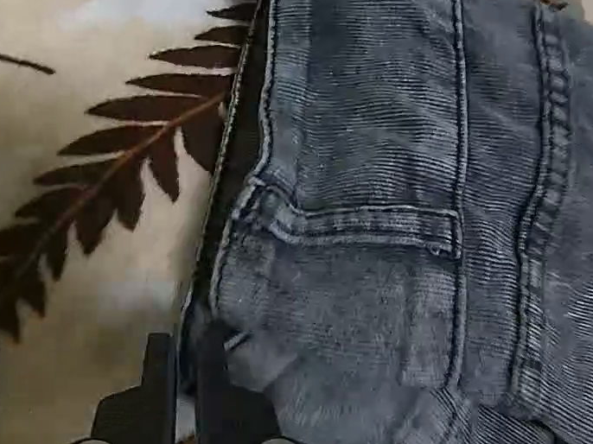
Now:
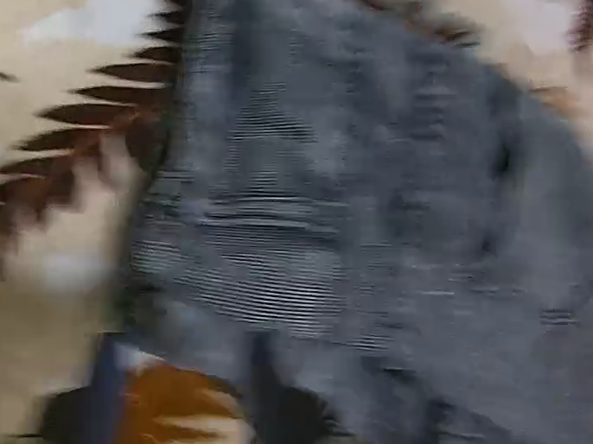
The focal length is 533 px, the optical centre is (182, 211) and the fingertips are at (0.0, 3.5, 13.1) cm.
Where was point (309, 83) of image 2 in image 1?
[408, 61]
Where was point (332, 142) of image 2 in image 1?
[438, 134]
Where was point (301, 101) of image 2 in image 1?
[398, 84]
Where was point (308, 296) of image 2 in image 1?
[420, 331]
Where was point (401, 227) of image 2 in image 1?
[526, 237]
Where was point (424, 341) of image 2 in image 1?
[553, 375]
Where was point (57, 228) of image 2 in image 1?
[109, 249]
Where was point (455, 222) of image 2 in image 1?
[587, 227]
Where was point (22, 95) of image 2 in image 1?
[67, 90]
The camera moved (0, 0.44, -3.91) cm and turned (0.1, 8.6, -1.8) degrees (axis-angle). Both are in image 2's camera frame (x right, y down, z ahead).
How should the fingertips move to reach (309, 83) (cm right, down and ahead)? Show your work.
Match in image 1: (408, 61)
Lens distortion: too large to triangulate
Estimated depth ≈ 20.7 cm
Right of the camera ≈ 5.2 cm
Down from the camera ≈ -5.2 cm
Offset = (right, down, depth) - fingertips = (5.2, -5.2, 20.7) - (0.0, 3.5, 13.1) = (5.2, -8.7, 7.6) cm
Between the fingers? no
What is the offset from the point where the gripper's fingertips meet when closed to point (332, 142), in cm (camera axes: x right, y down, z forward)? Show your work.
Match in image 1: (438, 134)
Lens distortion: too large to triangulate
Estimated depth ≈ 20.0 cm
Right of the camera ≈ 5.8 cm
Down from the camera ≈ -2.7 cm
Offset = (right, down, depth) - fingertips = (5.8, -2.7, 20.0) - (0.0, 3.5, 13.1) = (5.8, -6.2, 6.9) cm
Between the fingers? no
